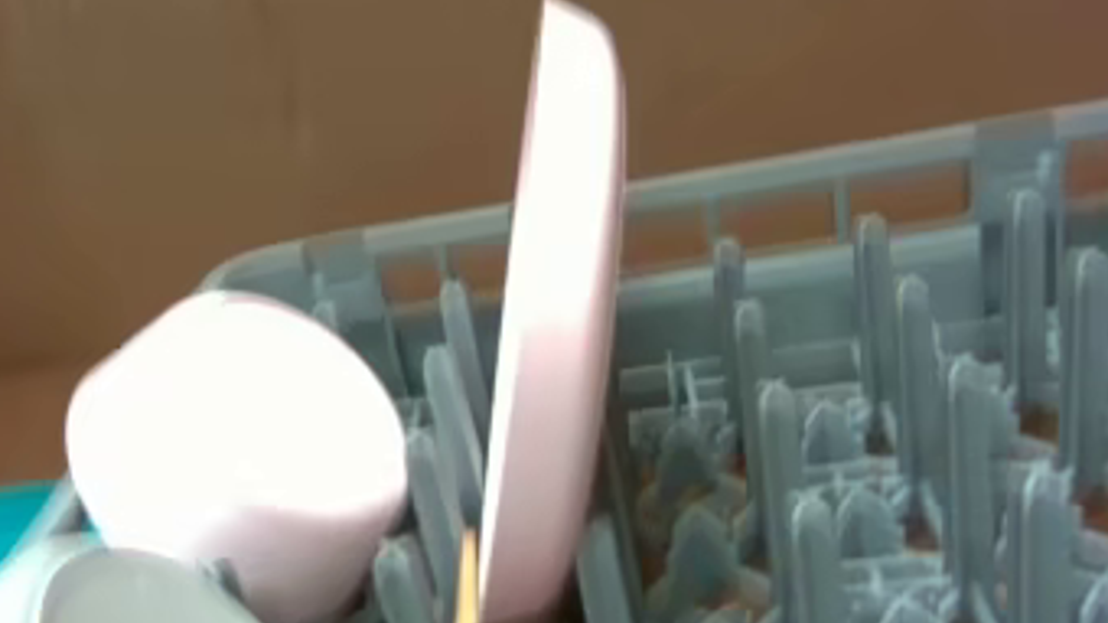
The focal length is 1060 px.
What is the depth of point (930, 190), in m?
0.43
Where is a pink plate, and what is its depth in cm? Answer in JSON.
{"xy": [568, 200], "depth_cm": 23.9}
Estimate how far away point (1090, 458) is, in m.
0.35
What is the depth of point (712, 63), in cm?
56.1
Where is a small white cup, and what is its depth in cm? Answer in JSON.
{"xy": [233, 435], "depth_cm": 33.1}
